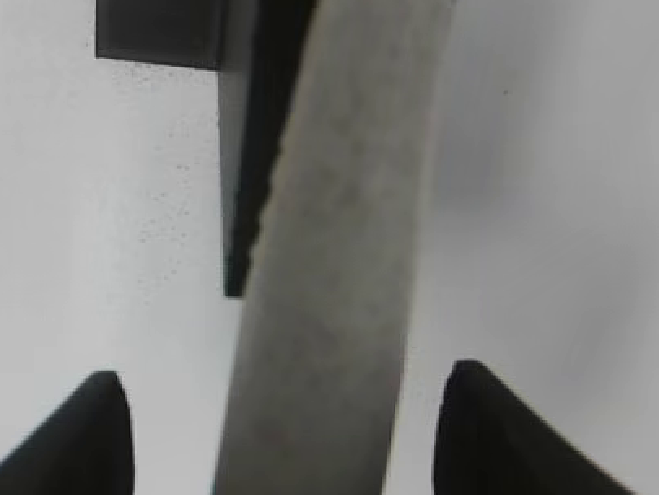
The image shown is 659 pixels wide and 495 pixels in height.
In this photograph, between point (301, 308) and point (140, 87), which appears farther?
point (140, 87)

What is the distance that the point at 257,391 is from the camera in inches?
3.14

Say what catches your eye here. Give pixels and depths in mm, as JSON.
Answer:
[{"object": "knife handle", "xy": [336, 230], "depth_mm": 74}]

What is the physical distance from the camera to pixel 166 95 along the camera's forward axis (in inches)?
8.18

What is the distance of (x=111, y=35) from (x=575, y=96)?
125 mm

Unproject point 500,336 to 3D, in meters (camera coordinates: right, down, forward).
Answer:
(0.055, 0.029, 0.261)

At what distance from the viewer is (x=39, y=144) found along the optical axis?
0.209 metres

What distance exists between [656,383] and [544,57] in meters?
0.127

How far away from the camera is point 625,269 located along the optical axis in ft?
0.837

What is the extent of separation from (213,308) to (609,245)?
12.3cm

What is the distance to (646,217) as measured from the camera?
24.7cm

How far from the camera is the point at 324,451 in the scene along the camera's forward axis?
80 millimetres

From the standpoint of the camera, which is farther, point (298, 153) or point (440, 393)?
point (440, 393)

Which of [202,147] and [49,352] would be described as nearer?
[202,147]

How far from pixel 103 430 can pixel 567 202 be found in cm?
17.7

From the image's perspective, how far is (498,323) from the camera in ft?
0.847

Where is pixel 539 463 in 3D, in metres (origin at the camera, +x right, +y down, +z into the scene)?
(0.023, 0.024, 0.090)

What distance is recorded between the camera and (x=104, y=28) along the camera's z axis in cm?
19.5
